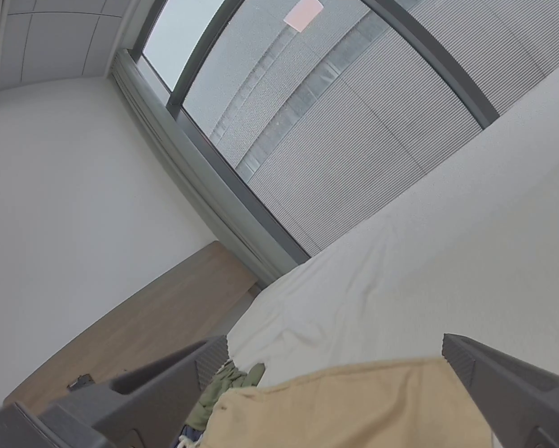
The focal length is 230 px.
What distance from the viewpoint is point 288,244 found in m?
1.636

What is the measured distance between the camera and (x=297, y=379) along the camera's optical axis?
32.6 centimetres

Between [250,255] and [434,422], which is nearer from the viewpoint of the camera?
[434,422]

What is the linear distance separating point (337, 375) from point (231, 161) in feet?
5.519

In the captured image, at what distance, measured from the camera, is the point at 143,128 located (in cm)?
176.0

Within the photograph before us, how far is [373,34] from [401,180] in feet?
2.729

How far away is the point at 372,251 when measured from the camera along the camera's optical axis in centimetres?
59.1

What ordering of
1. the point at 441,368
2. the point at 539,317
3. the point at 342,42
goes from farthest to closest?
the point at 342,42 → the point at 441,368 → the point at 539,317

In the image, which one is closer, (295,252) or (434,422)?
(434,422)

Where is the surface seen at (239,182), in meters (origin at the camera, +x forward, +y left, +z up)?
(1.732, 0.298, 0.304)

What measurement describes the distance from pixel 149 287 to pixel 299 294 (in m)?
0.860

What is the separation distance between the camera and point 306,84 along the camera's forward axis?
49.01 inches

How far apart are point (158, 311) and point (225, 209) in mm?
740

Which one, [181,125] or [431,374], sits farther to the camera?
[181,125]

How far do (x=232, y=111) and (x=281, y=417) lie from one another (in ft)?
5.645

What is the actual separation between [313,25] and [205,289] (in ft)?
5.404

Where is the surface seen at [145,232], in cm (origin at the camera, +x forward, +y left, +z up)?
(140.7, 84.6, -5.6)

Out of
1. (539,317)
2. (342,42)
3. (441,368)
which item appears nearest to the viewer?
(539,317)

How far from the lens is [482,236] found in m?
0.249

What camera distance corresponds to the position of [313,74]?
47.32 inches

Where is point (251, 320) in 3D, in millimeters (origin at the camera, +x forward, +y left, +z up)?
(1057, 144, -445)

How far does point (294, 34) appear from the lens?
3.805 ft

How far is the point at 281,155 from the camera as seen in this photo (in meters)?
1.506
